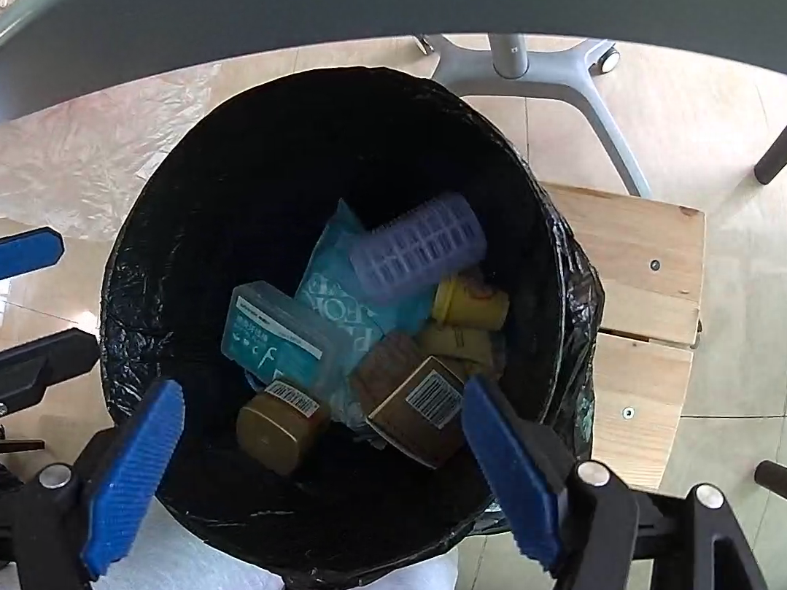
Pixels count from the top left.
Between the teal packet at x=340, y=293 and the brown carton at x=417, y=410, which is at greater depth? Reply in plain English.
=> In this photo, of the teal packet at x=340, y=293 and the brown carton at x=417, y=410, the more distant one is the teal packet.
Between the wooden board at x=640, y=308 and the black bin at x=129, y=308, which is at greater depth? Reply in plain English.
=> In this photo, of the wooden board at x=640, y=308 and the black bin at x=129, y=308, the more distant one is the wooden board.
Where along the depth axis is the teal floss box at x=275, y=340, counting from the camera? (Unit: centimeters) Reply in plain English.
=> The distance from the camera to the teal floss box at x=275, y=340 is 26.4 centimeters.
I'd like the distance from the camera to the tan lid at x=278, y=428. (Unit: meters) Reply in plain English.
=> The tan lid at x=278, y=428 has a depth from the camera of 0.239 meters.
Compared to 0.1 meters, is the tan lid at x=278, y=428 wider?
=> no
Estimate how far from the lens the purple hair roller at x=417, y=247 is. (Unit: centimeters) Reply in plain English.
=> The purple hair roller at x=417, y=247 appears at a camera distance of 24.4 centimeters.
